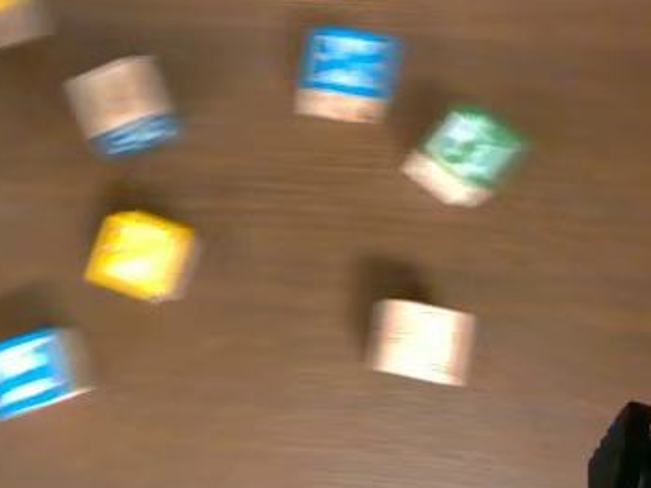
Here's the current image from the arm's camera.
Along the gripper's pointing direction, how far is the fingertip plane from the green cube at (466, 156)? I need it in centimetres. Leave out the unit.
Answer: 18.6
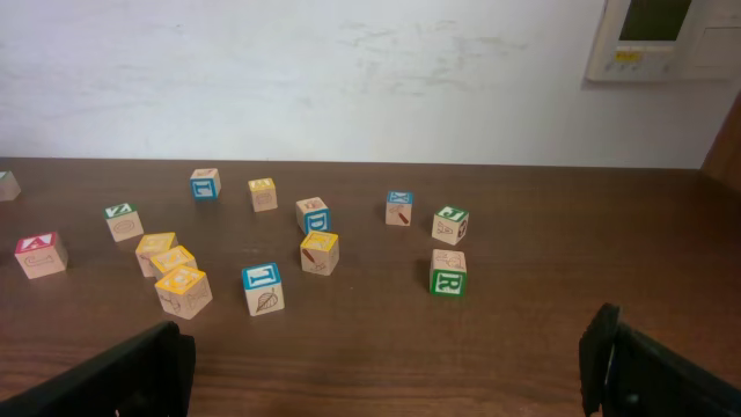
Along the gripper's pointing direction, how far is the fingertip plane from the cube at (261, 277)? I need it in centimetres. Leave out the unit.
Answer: 19.7
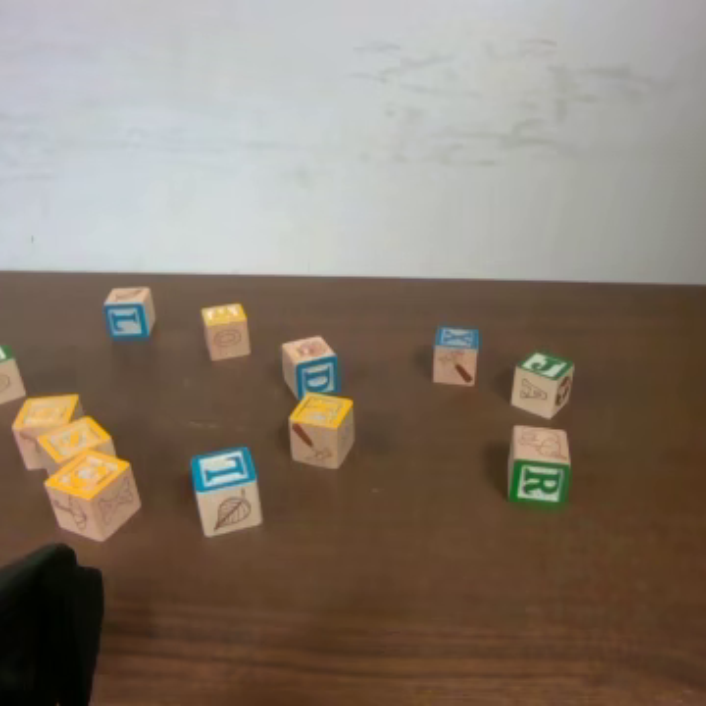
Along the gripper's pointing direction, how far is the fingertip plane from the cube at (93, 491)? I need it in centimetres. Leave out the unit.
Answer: 18.4
